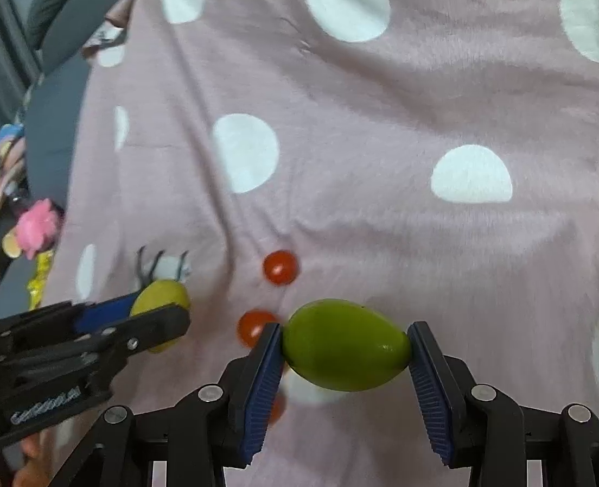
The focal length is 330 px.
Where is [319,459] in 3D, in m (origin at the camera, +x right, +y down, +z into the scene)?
(0.007, 0.125, 0.165)

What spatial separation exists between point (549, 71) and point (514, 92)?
0.121ft

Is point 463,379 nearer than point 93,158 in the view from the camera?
Yes

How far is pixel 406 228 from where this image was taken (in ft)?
0.756

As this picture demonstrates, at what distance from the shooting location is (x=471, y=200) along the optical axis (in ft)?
0.754

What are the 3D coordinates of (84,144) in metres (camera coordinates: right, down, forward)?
(-0.312, -0.137, 0.390)

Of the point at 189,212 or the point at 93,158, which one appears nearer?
the point at 189,212

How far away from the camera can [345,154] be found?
27.3 cm

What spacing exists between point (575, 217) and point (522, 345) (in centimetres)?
9.7

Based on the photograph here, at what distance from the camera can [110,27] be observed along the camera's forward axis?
1.185 feet

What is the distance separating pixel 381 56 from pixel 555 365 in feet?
0.793

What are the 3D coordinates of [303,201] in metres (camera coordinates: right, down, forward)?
(0.003, -0.035, 0.272)

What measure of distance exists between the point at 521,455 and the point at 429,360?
44mm

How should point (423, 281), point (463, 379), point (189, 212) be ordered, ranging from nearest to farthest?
point (463, 379)
point (423, 281)
point (189, 212)

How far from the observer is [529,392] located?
129mm

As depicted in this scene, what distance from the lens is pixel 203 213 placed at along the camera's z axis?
28.9 cm

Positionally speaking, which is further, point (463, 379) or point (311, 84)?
point (311, 84)

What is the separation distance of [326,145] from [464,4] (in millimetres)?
166

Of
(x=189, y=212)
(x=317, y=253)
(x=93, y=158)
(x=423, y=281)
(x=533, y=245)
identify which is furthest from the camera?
(x=93, y=158)

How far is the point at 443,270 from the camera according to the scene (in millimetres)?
215

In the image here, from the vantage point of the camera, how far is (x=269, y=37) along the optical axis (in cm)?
26.2

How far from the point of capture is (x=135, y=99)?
1.027 feet

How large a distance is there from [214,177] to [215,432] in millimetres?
254
